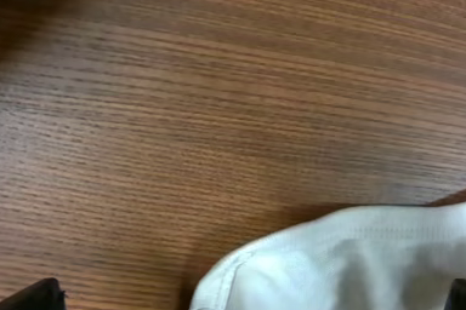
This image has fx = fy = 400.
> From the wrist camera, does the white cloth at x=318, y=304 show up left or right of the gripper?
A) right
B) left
A)
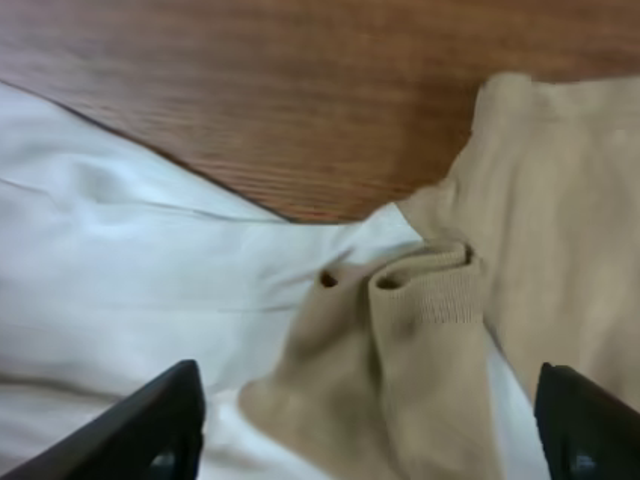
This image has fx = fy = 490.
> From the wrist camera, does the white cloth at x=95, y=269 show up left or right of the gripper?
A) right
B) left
B)
